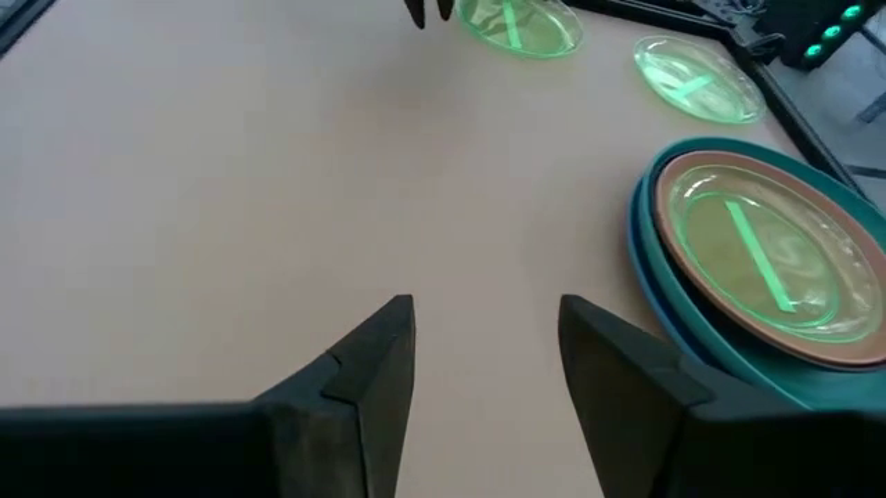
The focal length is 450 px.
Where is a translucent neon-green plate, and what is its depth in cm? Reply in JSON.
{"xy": [690, 75], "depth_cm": 52.2}
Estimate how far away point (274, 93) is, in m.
0.347
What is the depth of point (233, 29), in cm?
38.3
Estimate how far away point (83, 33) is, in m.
0.338
